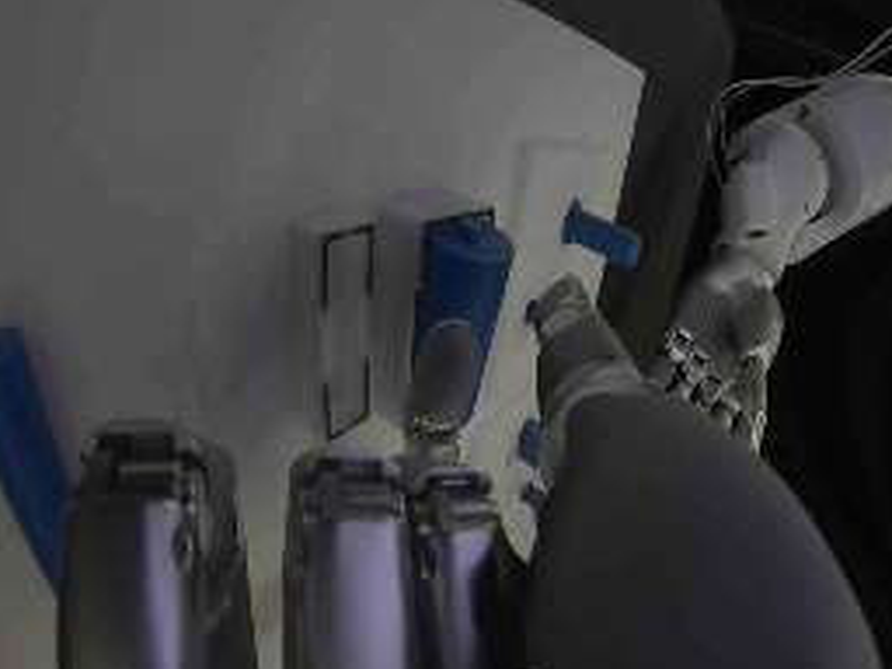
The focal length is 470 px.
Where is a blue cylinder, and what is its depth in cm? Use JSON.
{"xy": [465, 263], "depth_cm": 13.6}
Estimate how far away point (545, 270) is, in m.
0.250
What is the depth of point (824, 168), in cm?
36.4
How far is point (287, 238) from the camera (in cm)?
11.4
